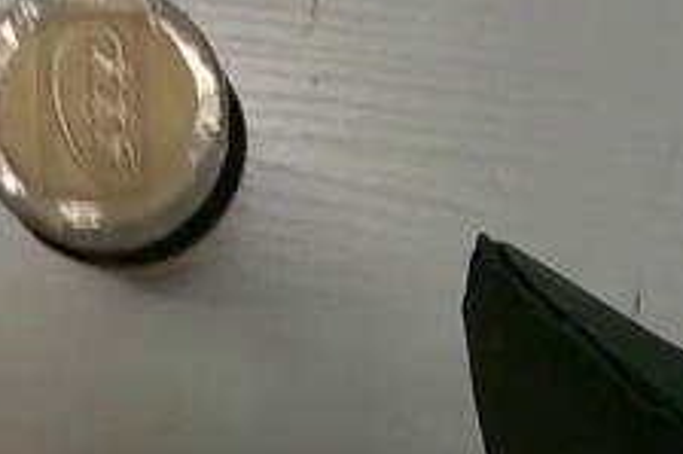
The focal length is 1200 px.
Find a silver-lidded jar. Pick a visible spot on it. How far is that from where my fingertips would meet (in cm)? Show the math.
Where the fingertips would meet: pixel (142, 270), depth: about 14.9 cm
Silver-lidded jar: pixel (102, 105), depth: about 12.4 cm
Ahead = object depth - fingertip depth = 12.4 - 14.9 = -2.5 cm
Right of the fingertips: about -0.3 cm
Down from the fingertips: about -2.0 cm
Distance = sqrt(ahead^2 + right^2 + down^2) = sqrt((-2.5)^2 + (-0.3)^2 + (-2.0)^2) = 3.2 cm
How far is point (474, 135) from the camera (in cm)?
27.7
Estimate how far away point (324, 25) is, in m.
0.279
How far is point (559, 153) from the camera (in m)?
0.277
